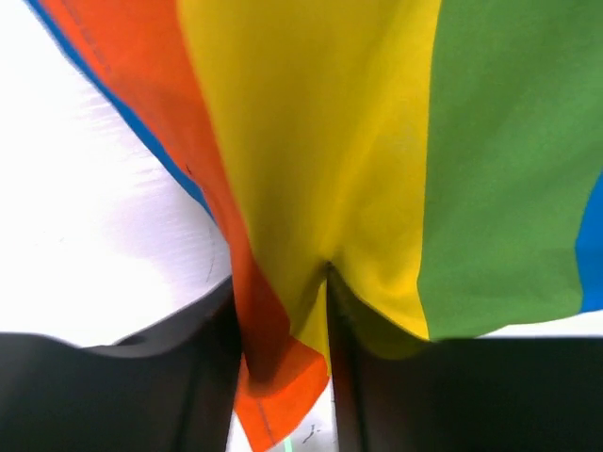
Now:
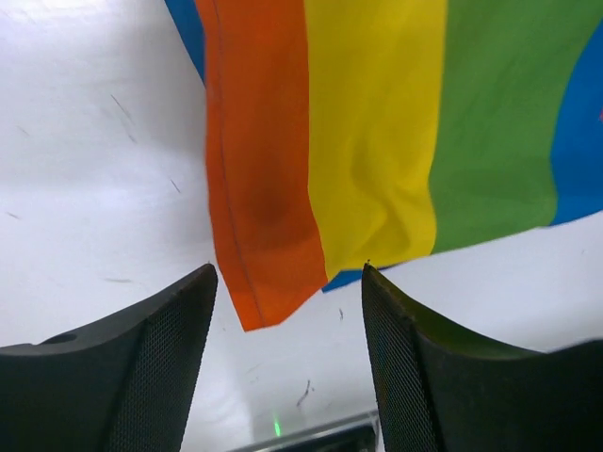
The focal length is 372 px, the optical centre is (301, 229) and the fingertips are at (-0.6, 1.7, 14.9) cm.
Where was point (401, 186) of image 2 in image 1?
[386, 292]
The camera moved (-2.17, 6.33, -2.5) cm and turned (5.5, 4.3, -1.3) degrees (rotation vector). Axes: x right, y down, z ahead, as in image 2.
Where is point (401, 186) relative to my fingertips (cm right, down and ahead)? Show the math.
Match in image 1: (386, 292)
Lens distortion: small
Corrected for the turn = (386, 292) rotated by (-5.5, -4.3, 1.3) degrees = (357, 330)
Shift in y = 330 − 186 = 144 px
Pixels from centre = 330 − 229 = 101 px
Depth = (focal length × move down − pixels from centre × move ahead) ÷ shift = (372 × 6.33 − 101 × (-2.5)) ÷ 144 = (2354.76 − (-252.5)) ÷ 144 = 2607.26 ÷ 144 = 18.1 cm
Right of the camera = (x − centre x) × depth ÷ focal length = (401 − 301) × 18.1 ÷ 372 = 4.9 cm
Down from the camera = (y − centre y) × depth ÷ focal length = (186 − 229) × 18.1 ÷ 372 = -2.1 cm
Offset = (right, down, depth) − fingertips = (4.9, -2.1, 18.1) − (-0.6, 1.7, 14.9) = (5.5, -3.8, 3.2) cm
Is that point where the fingertips would close? no
